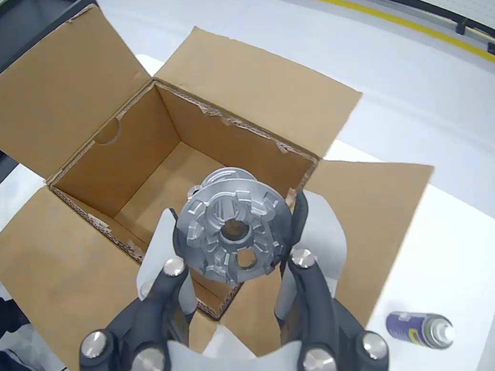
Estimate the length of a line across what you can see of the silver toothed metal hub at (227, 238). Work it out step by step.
True size ≈ 5.2 cm
Opposite edges: (203, 274), (264, 183)
Size in the image = √((264 - 203)² + (274 - 183)²) = 110 px
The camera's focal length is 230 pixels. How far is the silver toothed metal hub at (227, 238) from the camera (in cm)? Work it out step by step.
Depth = focal length · true size / size in the image = 230 · 5.2 / 110 = 10.9 cm
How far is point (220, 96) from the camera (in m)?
0.345
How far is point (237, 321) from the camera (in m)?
0.231
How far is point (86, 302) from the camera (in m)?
0.240
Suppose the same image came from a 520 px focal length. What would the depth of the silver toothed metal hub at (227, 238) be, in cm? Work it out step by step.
Depth = focal length · true size / size in the image = 520 · 5.2 / 110 = 24.6 cm
